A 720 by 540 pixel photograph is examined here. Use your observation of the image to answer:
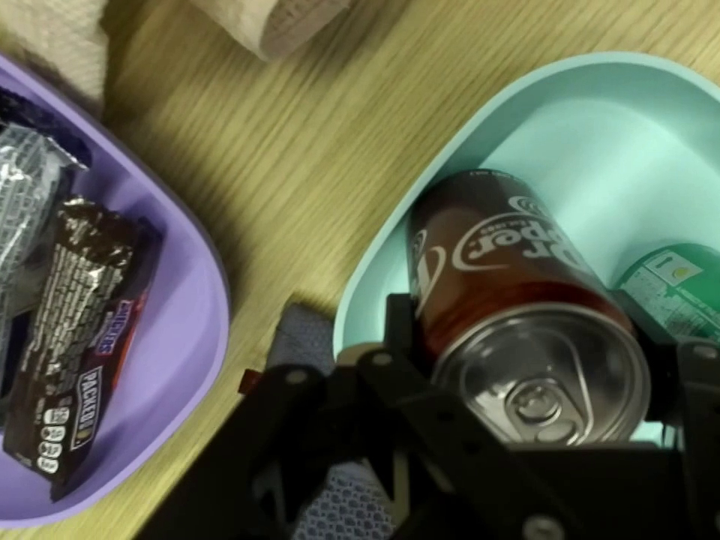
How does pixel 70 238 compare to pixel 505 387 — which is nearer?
pixel 505 387

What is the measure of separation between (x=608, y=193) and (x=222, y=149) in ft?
0.52

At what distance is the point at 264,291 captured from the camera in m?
0.24

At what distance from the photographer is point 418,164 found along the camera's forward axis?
0.22m

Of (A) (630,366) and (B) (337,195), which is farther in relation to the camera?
(B) (337,195)

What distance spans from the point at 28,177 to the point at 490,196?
16.3 centimetres

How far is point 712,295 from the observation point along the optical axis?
0.17 m

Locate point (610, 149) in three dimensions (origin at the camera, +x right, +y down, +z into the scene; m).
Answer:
(0.100, -0.048, 0.210)

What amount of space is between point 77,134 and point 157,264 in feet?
0.18

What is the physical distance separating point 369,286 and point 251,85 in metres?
0.09

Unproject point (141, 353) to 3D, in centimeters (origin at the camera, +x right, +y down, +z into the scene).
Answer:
(-9.6, 3.7, 25.4)

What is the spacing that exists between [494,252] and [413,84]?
3.73 inches

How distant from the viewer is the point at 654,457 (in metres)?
0.09

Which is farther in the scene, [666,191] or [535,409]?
[666,191]

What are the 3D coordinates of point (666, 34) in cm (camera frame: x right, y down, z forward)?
(11.6, -8.9, 19.6)

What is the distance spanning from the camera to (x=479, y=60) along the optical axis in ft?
0.67

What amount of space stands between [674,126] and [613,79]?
37 mm

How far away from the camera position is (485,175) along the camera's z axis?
7.70 inches

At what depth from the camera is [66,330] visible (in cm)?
21.4

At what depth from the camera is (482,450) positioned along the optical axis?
8.2 centimetres

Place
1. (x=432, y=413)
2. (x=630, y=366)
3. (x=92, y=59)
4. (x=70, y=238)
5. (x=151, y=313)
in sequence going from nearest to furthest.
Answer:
1. (x=432, y=413)
2. (x=630, y=366)
3. (x=92, y=59)
4. (x=70, y=238)
5. (x=151, y=313)

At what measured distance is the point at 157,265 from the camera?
230mm

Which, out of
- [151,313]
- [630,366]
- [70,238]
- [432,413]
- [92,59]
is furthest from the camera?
[151,313]
